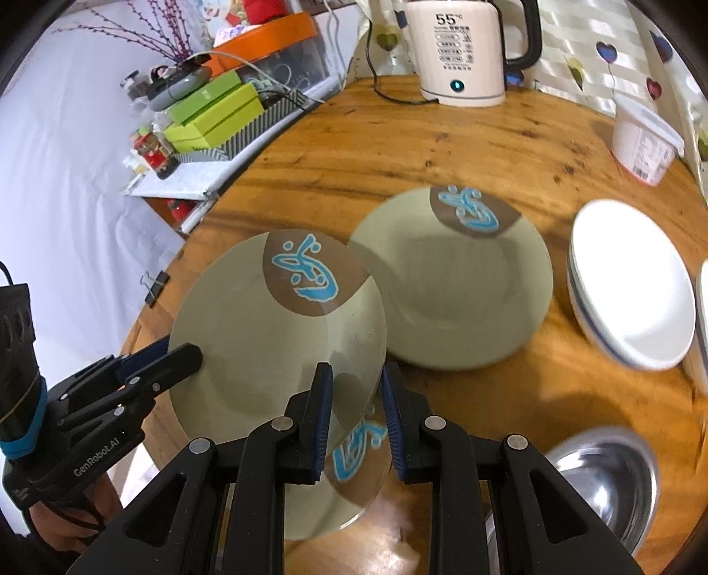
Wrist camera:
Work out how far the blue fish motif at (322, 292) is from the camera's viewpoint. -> Roughly 151 mm.
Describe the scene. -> Black gripper jaws are at a wooden table holding greenish plates with brown patches and blue designs, white bowls and a shiny metal bowl. An electric kettle and a small white tub stand toward the back, near a curtain with hearts on it. To the left, a cluttered shelf holds green boxes and an orange-lidded container, and another gripper reaches toward a plate.
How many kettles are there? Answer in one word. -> One
